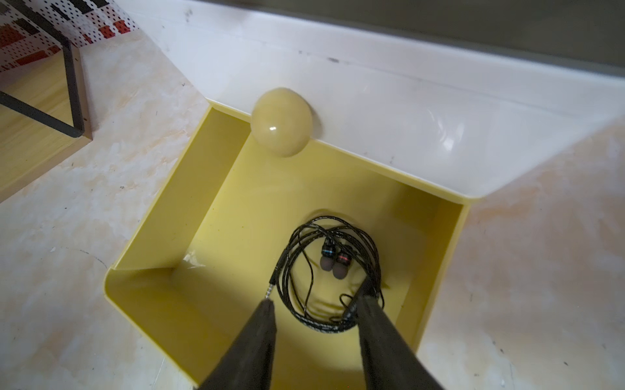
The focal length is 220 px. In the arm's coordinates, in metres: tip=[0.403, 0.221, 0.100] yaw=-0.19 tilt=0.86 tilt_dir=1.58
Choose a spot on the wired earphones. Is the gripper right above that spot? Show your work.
Wired earphones: pixel (333, 266)
Spot straight below the gripper: (339, 302)
Error right in the image ≈ -0.001 m
Error up in the image ≈ 0.023 m
Image right, in the arm's axes = (cos(yaw), sin(yaw)) = (cos(-0.19), sin(-0.19)) = (0.982, -0.189)
Image up, in the arm's axes = (-sin(yaw), cos(yaw)) = (0.189, 0.982)
Move = error right × image right + error up × image up = -0.001 × (0.982, -0.189) + 0.023 × (0.189, 0.982) = (0.003, 0.023) m
Target = tip + move = (0.403, 0.221) + (0.003, 0.023) = (0.406, 0.244) m
Distance to move = √(0.003² + 0.023²) = 0.023 m
Lined up (within 0.02 m)? 0.023 ≥ 0.02, so no
